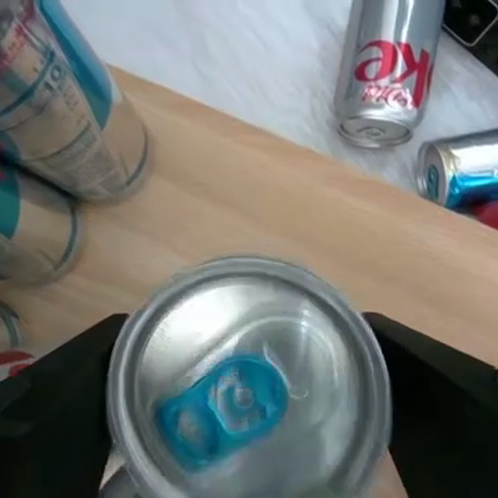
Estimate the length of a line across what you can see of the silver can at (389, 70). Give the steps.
Physical size ≈ 6.1 cm
Opposite edges: (341, 62), (430, 78)
Apparent size = sqrt((430 - 341)^2 + (78 - 62)^2) = 90 px
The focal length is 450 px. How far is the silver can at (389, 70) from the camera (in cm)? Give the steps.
Depth = focal length * physical size / apparent size = 450 * 6.1 / 90 = 30.5 cm
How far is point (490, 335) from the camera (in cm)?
20.0
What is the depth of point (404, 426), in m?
0.083
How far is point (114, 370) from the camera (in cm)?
8.2
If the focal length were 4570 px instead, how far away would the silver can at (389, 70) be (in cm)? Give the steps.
Depth = focal length * physical size / apparent size = 4570 * 6.1 / 90 = 309.7 cm
